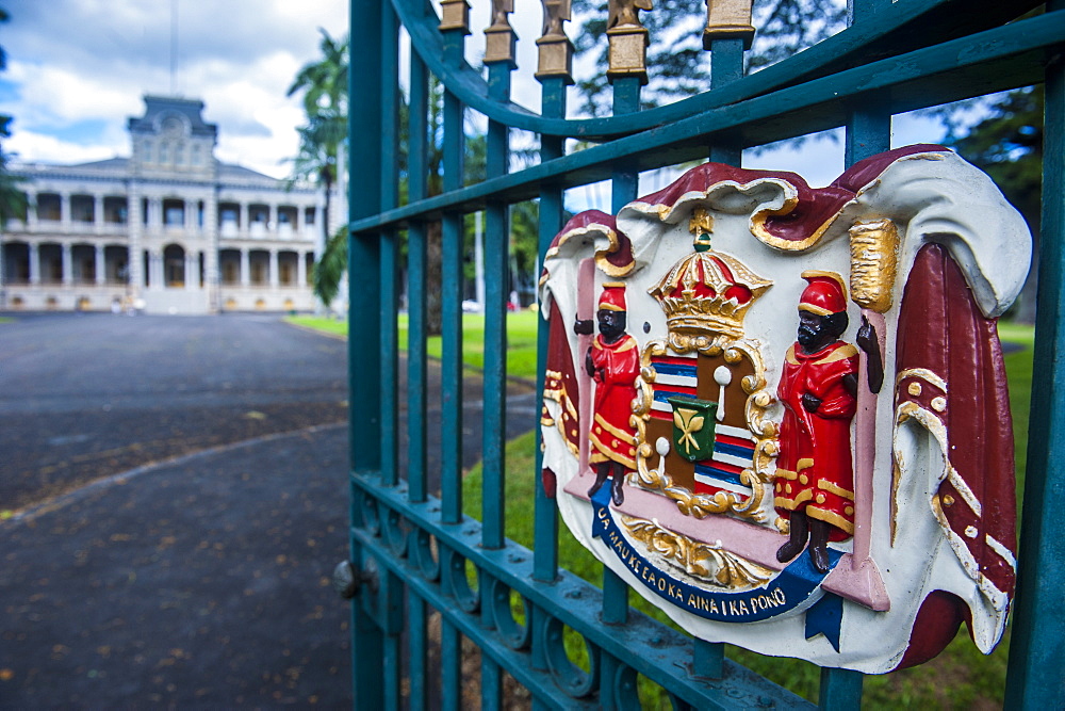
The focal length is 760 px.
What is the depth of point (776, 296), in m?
0.909
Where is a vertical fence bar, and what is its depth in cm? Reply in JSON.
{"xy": [549, 232], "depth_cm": 129.8}
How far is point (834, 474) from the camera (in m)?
0.872
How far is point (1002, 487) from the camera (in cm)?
75.8
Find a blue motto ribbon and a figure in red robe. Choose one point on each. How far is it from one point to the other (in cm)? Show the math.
Blue motto ribbon: at (730, 603), depth: about 97.1 cm
Figure in red robe: at (819, 423), depth: about 87.6 cm
Gap in the image plane: about 25.2 cm
Depth gap = 97.1 - 87.6 = 9.5 cm
Straight-line distance = sqrt(gap in the image plane^2 + depth gap^2) = sqrt(25.2^2 + 9.5^2) = 26.9 cm
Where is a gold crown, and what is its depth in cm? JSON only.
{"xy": [708, 292], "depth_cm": 95.6}
